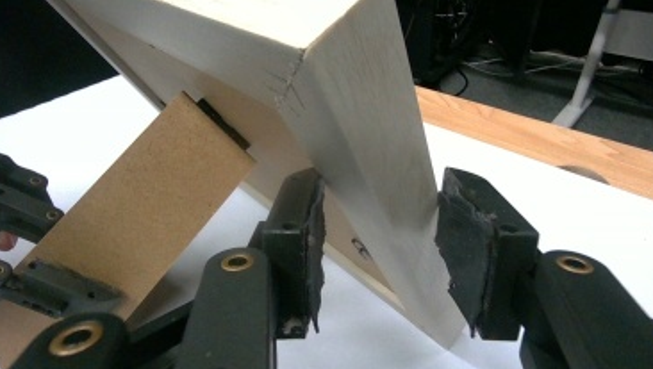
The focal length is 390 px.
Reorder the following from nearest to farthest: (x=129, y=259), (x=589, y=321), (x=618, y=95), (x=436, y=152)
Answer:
(x=589, y=321) → (x=129, y=259) → (x=436, y=152) → (x=618, y=95)

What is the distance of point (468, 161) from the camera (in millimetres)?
331

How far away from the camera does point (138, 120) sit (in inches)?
17.07

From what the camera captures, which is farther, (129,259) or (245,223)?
(245,223)

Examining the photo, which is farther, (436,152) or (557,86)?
(557,86)

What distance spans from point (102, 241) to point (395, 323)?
0.519 feet

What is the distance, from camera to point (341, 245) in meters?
0.227

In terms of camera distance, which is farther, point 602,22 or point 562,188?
point 602,22

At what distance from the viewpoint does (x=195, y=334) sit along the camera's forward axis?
53mm

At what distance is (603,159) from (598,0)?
161.1 centimetres

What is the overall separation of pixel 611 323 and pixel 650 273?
0.792 feet

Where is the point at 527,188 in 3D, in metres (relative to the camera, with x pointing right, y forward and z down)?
(0.158, 0.298, 0.003)

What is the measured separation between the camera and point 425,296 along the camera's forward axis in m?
0.156

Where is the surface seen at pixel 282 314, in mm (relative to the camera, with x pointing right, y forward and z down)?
(-8, 75, 25)

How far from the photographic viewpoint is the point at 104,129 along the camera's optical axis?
423 mm

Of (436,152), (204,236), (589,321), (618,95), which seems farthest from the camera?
(618,95)

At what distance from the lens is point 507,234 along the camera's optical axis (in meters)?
0.070

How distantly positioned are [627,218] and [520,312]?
0.860 ft

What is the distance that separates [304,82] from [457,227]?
50mm

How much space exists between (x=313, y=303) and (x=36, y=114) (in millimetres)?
518

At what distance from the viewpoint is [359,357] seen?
0.681ft

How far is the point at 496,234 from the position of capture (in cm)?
7.1

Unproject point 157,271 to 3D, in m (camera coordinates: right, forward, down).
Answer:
(-0.084, 0.198, 0.044)
